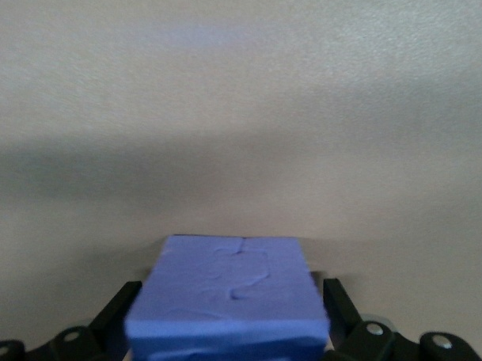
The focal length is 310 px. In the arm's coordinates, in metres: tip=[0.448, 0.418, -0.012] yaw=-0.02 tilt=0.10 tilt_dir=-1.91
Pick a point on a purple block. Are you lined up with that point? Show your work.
Purple block: pixel (229, 294)
Going straight down, the gripper lands at: (235, 283)
Error right in the image ≈ 0.003 m
Error up in the image ≈ 0.027 m (as if seen from straight overhead; perspective puts the point's pixel below the landing spot)
Image right, in the arm's axes = (cos(yaw), sin(yaw)) = (cos(-0.02), sin(-0.02)) = (1.000, -0.020)
Image up, in the arm's axes = (-sin(yaw), cos(yaw)) = (0.020, 1.000)
Move = error right · image right + error up · image up = 0.003 · (1.000, -0.020) + 0.027 · (0.020, 1.000) = (0.004, 0.027) m
Goal = tip + move = (0.448, 0.418) + (0.004, 0.027) = (0.452, 0.445) m
Distance to move = √(0.004² + 0.027²) = 0.027 m
Lined up (within 0.02 m)? 0.027 ≥ 0.02, so no
